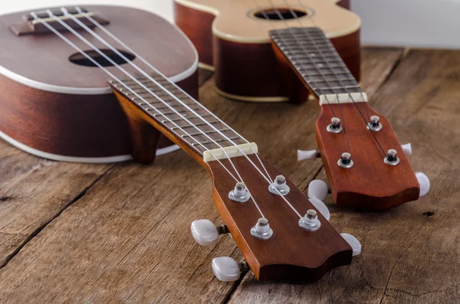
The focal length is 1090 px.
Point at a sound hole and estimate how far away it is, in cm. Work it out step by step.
Position in the image: (100, 58)
Edges: (69, 59), (135, 57)
Span in the image = sqrt((135 - 69)**2 + (59 - 57)**2) = 66 px
Physical span ~ 5.4 cm
Depth = focal length * physical span / span in the image = 1090 * 5.4 / 66 = 89.2 cm
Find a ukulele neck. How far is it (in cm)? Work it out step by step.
Position in the image: (179, 118)
Edges: (112, 80), (251, 153)
Span in the image = sqrt((251 - 112)**2 + (153 - 80)**2) = 157 px
Physical span ~ 11.3 cm
Depth = focal length * physical span / span in the image = 1090 * 11.3 / 157 = 78.5 cm
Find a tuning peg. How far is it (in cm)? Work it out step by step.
Position in the image: (207, 232)
Edges: (191, 230), (227, 233)
Span in the image = sqrt((227 - 191)**2 + (233 - 230)**2) = 36 px
Physical span ~ 2.2 cm
Depth = focal length * physical span / span in the image = 1090 * 2.2 / 36 = 66.6 cm
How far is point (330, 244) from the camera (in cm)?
65.0
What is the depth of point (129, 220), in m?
0.754
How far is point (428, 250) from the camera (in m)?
0.704
